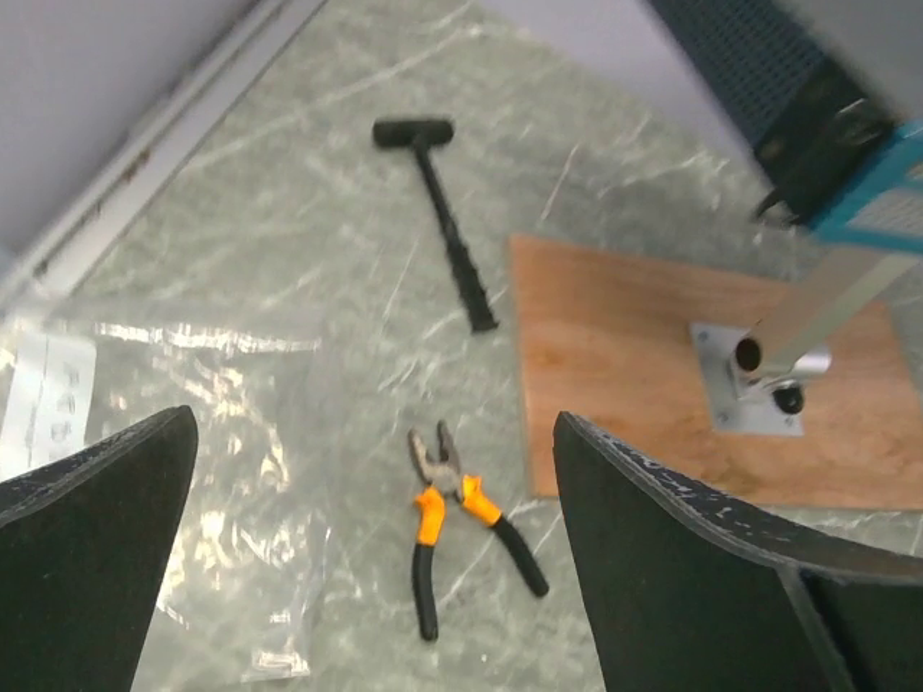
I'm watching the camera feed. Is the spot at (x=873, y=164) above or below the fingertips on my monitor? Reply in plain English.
In the photo, the spot at (x=873, y=164) is above the fingertips.

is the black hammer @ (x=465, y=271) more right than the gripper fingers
yes

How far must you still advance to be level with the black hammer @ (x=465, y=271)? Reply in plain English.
Only counting the approach direction, the black hammer @ (x=465, y=271) is forward of the fingertip plane by 28.8 centimetres.

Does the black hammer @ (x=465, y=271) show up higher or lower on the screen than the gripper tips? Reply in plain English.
The black hammer @ (x=465, y=271) is higher in the shot.

